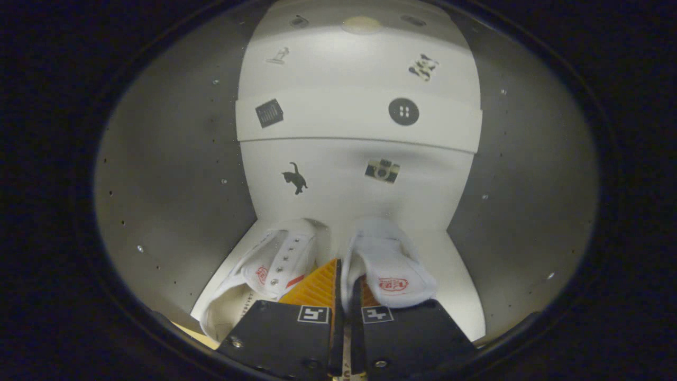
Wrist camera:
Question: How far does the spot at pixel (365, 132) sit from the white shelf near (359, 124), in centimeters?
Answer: 1.3

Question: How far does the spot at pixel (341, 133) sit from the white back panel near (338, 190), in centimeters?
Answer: 8.9

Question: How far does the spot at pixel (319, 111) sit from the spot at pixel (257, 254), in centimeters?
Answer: 19.9

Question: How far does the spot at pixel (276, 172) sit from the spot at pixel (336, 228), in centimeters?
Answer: 13.1

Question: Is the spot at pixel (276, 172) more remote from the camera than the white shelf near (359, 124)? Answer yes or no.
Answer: yes

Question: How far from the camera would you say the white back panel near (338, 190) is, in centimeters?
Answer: 23.5

